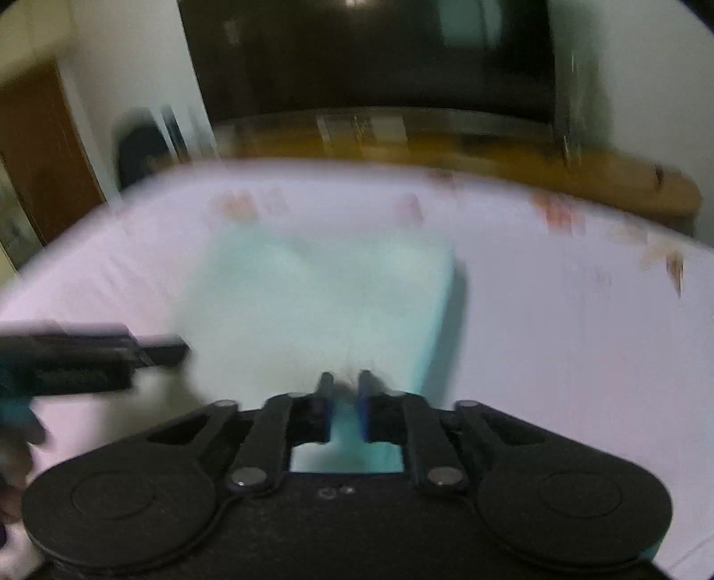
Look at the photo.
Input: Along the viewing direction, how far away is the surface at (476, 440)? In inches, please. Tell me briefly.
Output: I'd estimate 2.8 inches.
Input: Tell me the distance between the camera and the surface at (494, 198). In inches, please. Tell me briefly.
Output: The depth is 14.6 inches.
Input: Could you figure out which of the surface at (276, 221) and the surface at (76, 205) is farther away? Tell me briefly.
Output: The surface at (76, 205) is the more distant one.
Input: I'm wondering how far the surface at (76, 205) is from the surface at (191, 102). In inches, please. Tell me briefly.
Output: roughly 75.3 inches
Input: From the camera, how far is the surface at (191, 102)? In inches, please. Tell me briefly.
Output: About 53.8 inches.
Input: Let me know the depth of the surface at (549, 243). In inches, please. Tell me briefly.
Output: Close to 11.5 inches.
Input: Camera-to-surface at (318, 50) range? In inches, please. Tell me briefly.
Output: Around 28.1 inches.
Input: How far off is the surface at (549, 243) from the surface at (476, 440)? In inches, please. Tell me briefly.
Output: Close to 11.6 inches.
